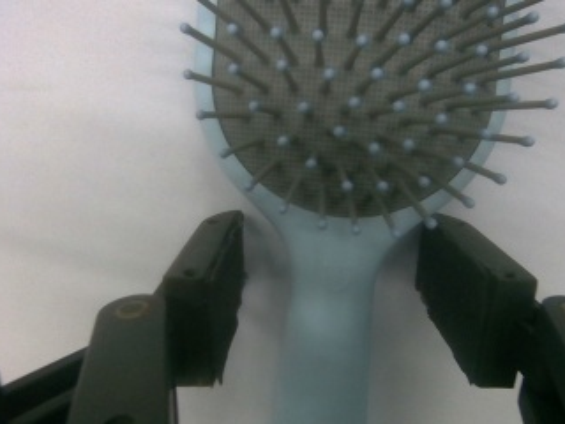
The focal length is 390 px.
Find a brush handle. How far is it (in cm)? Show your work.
Position in the image: (322, 377)
Endpoints: (286, 326), (370, 332)
Apparent size = √((370 − 286)² + (332 − 326)²) = 84 px
True size ≈ 1.8 cm
Depth = focal length × true size / apparent size = 390 × 1.8 / 84 = 8.4 cm
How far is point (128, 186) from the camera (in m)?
0.110
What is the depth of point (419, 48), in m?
0.074
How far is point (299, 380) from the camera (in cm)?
8.0
